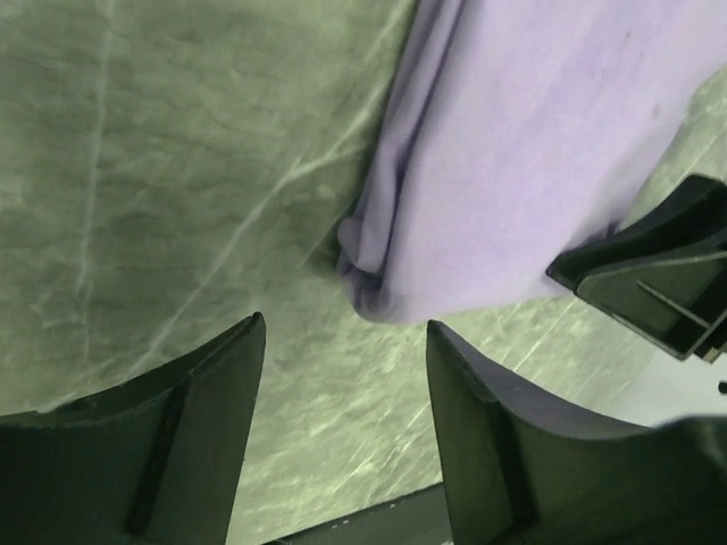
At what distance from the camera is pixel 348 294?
18.3 cm

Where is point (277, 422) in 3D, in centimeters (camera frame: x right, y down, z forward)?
(-4.1, 7.2, 21.5)

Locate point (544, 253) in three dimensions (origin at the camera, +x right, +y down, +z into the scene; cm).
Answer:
(9.9, -1.2, 24.0)

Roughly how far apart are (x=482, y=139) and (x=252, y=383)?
0.115 m

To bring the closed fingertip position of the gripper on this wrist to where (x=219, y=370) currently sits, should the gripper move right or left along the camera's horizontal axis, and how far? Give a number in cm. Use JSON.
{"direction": "left", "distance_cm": 2.7}

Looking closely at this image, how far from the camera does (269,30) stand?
121 millimetres

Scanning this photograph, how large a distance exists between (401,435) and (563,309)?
0.170 metres

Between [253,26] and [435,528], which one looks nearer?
[253,26]

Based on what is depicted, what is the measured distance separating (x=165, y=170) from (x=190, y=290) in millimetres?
42

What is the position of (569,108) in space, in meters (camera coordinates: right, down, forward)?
(0.085, -0.068, 0.180)

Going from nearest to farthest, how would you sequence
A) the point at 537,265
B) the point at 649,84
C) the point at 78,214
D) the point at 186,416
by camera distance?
the point at 186,416 → the point at 78,214 → the point at 649,84 → the point at 537,265

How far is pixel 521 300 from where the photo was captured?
0.258 m

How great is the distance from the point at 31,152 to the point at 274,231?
0.072 metres

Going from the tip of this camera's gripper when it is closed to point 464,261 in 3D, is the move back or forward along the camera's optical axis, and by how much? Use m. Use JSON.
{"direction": "forward", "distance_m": 0.040}

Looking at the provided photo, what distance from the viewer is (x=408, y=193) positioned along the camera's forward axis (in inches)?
6.04

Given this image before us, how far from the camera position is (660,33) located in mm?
190

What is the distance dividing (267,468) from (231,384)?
139mm

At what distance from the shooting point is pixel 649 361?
2.357 feet

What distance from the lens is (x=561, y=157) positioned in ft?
0.641

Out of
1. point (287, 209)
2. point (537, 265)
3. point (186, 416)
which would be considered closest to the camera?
point (186, 416)

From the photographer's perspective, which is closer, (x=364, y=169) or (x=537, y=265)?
(x=364, y=169)

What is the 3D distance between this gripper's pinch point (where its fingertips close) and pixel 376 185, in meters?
0.051

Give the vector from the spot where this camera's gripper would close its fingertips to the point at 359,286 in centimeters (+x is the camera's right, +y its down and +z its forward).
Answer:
(0.5, -1.3, 2.7)

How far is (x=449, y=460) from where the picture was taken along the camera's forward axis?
0.360 feet

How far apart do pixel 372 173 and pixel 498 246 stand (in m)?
0.076

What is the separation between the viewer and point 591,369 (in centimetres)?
51.6

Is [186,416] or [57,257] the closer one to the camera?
[186,416]
